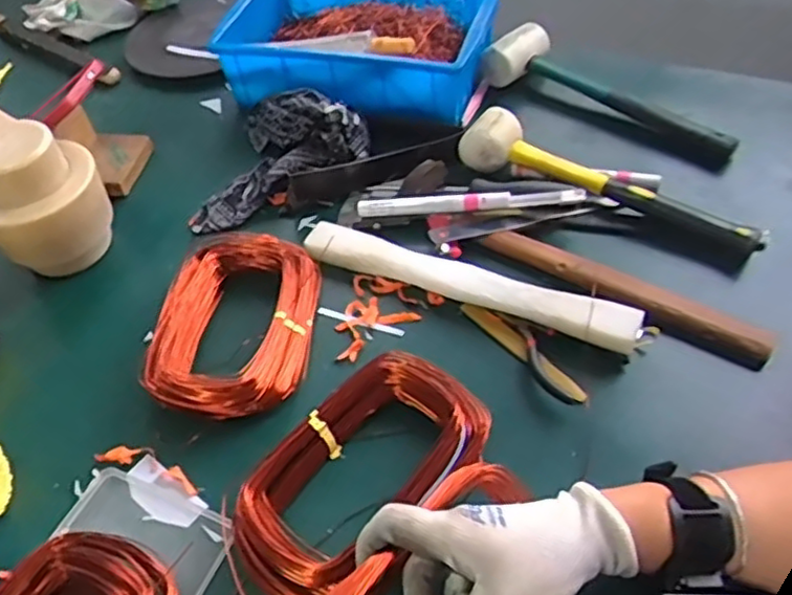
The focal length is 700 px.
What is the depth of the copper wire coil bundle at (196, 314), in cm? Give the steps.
Edge pixels: (231, 233), (231, 418)
Actual size ~ 15.5 cm
Size in pixels = 418 - 233 = 185 px
Depth = focal length * actual size / size in pixels = 700 * 15.5 / 185 = 58.6 cm
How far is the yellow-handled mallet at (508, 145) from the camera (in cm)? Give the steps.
Edge pixels: (471, 123), (750, 255)
Actual size ~ 29.0 cm
Size in pixels = sqrt((750 - 471)**2 + (255 - 123)**2) = 309 px
Depth = focal length * actual size / size in pixels = 700 * 29.0 / 309 = 65.7 cm
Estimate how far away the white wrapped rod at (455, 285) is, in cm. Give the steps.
Edge pixels: (309, 233), (642, 334)
Actual size ~ 29.7 cm
Size in pixels = sqrt((642 - 309)**2 + (334 - 233)**2) = 348 px
Depth = focal length * actual size / size in pixels = 700 * 29.7 / 348 = 59.7 cm
